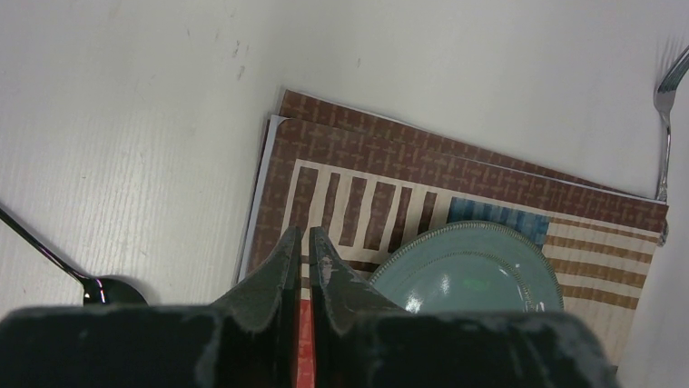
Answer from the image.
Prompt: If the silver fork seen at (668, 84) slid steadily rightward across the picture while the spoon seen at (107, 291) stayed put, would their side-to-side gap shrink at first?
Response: no

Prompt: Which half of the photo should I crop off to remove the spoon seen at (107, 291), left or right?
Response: left

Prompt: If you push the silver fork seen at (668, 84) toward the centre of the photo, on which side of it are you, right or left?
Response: right

